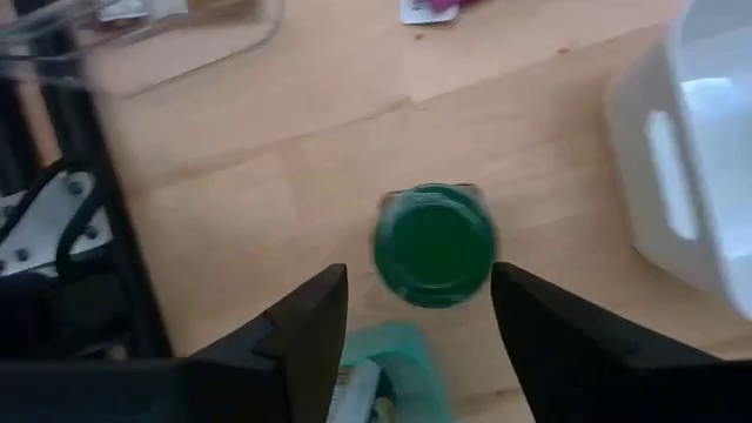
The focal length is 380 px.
(1) the green-lidded jar located at (435, 236) how wide
Solution: 4.3 cm
